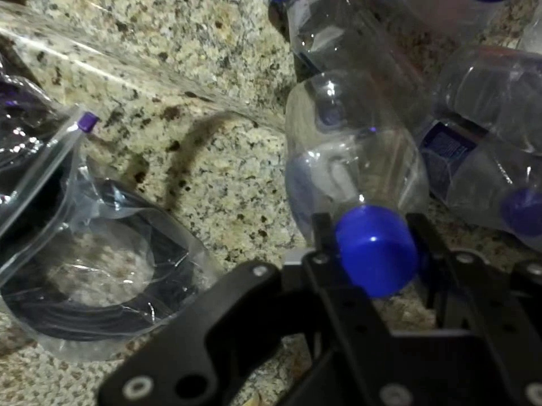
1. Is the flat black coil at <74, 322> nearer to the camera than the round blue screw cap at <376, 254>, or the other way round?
the round blue screw cap
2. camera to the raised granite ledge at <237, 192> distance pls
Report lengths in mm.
311mm
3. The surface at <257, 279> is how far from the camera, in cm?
11.5cm
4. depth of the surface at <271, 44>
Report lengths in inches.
14.8in
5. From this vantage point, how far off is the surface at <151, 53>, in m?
0.379m
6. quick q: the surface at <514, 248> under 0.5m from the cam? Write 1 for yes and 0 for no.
1
